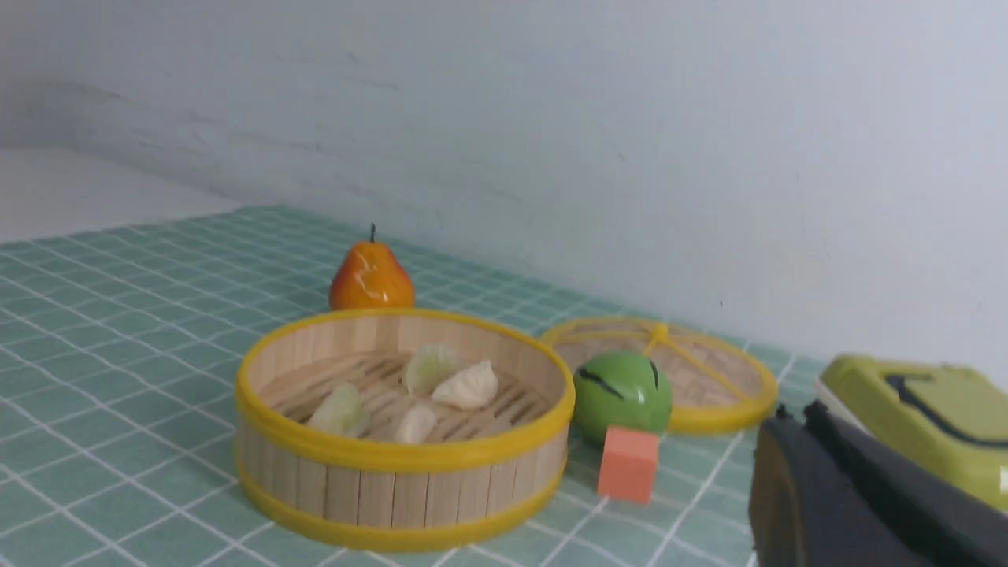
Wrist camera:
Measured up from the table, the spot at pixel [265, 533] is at 0 mm.
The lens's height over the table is 287 mm.
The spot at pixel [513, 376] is 32 mm above the table.
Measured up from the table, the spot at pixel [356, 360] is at 41 mm.
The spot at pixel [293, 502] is 21 mm above the table.
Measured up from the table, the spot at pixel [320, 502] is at 28 mm.
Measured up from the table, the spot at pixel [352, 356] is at 43 mm.
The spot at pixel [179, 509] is 0 mm above the table.
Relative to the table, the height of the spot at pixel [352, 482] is 47 mm.
